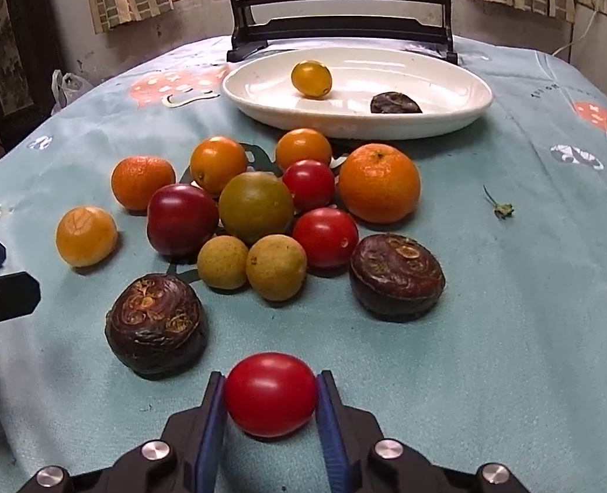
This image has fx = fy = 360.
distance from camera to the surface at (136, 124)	357 millimetres
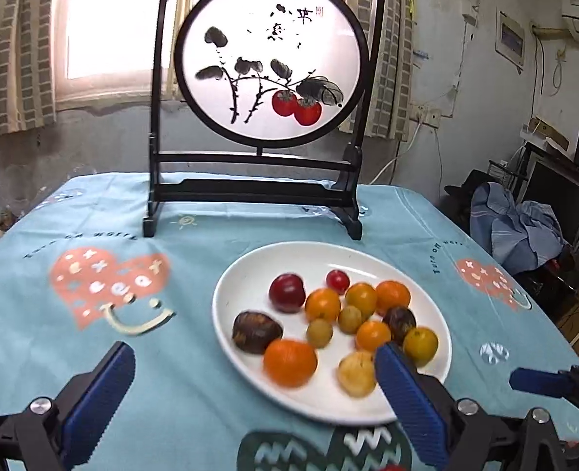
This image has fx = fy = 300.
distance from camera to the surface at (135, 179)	587 millimetres
